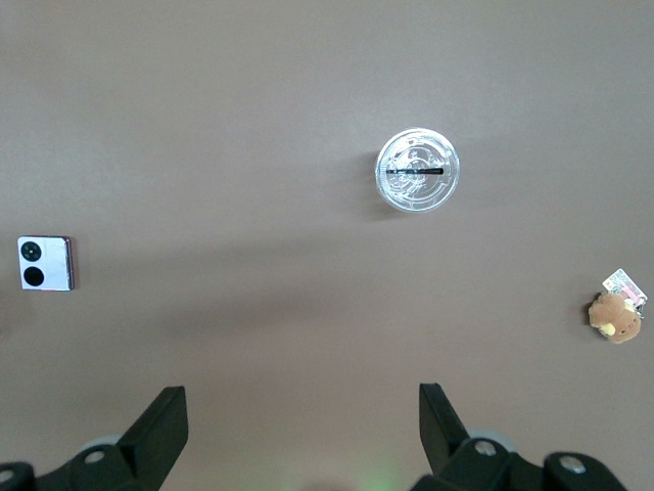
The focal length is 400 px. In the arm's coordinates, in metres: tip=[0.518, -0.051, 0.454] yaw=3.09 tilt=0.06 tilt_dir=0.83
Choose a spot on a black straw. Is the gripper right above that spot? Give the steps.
Black straw: pixel (416, 171)
Where the gripper would land: (330, 238)
Gap right in the image ~ 0.103 m
Gap up in the image ~ 0.097 m
Image right, in the arm's axes = (cos(yaw), sin(yaw)) = (cos(3.09), sin(3.09)) = (-0.999, 0.052)
Image up, in the arm's axes = (-sin(yaw), cos(yaw)) = (-0.052, -0.999)
Move = gap right * image right + gap up * image up = 0.103 * (-0.999, 0.052) + 0.097 * (-0.052, -0.999) = (-0.108, -0.092) m
New position = tip + move = (0.518, -0.051) + (-0.108, -0.092) = (0.410, -0.143) m
Distance to move = sqrt((-0.108)**2 + (-0.092)**2) = 0.142 m
Lined up (within 0.02 m)? 0.142 >= 0.02, so no
